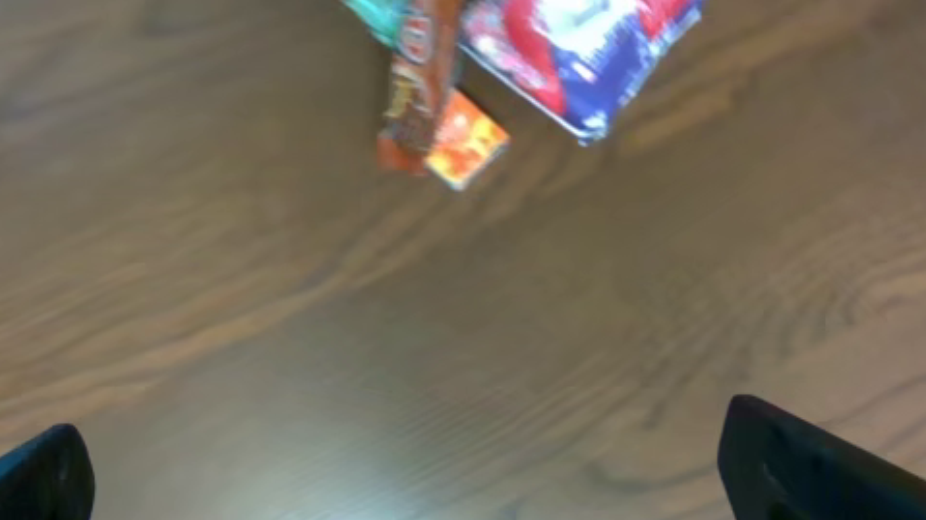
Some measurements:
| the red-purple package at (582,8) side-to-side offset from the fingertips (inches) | 5.1 right |
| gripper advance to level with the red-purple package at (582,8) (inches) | 14.7 |
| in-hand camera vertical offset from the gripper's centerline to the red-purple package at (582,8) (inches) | 1.4 up |
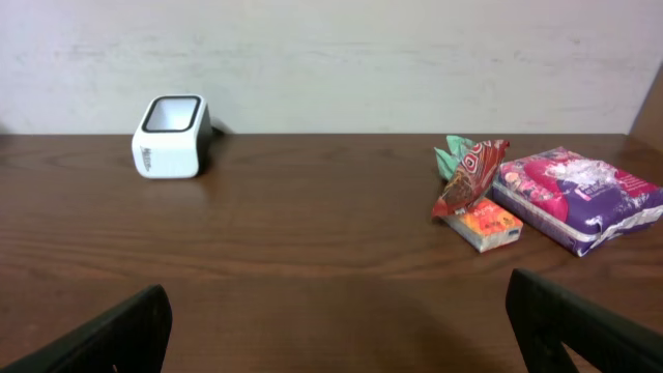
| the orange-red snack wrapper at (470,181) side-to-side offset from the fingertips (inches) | 6.2 right |
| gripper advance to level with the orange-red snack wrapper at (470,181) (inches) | 10.7 |
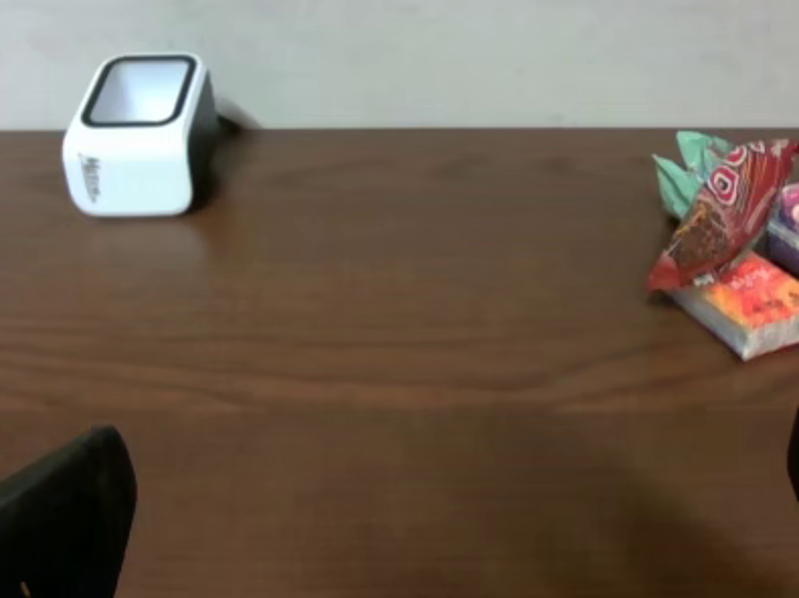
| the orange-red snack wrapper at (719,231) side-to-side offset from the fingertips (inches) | 6.0 right |
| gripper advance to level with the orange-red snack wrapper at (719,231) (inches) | 10.3 |
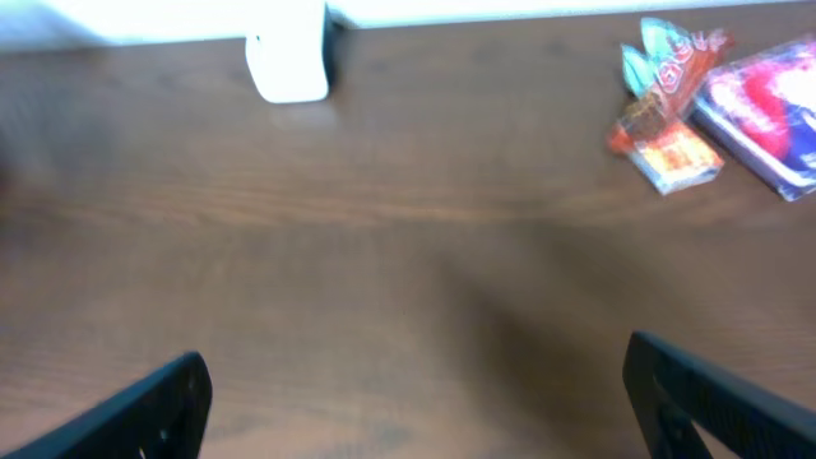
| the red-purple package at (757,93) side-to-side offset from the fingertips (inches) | 12.1 right |
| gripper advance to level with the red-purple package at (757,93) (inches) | 12.0 |
